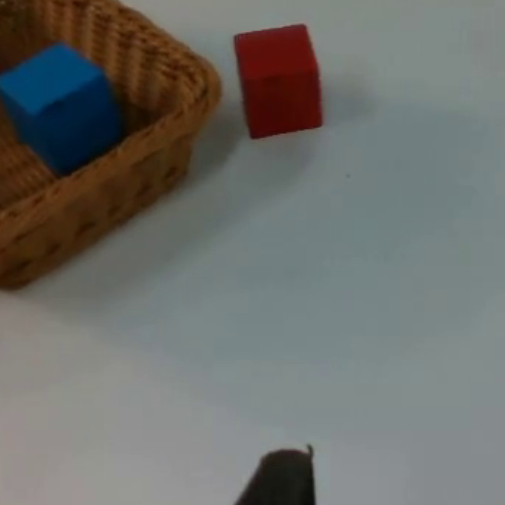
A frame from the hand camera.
[request] Is the measured width of the red cube at (278, 77) below 4 inches? True or false?
[reply] True
[request] is the basket at (62, 237) down or up from the blue cube at (59, 104) in the photo? one word answer
[reply] Down
[request] Vertically in the image, from the red cube at (278, 77) to the basket at (62, 237): up or down?
[reply] Down
[request] which direction does the red cube at (278, 77) need to be dragged to reach the basket at (62, 237), right or left?
[reply] Left
[request] In terms of the image's left and right, which way does the red cube at (278, 77) go to reach the blue cube at (59, 104)?
[reply] Left
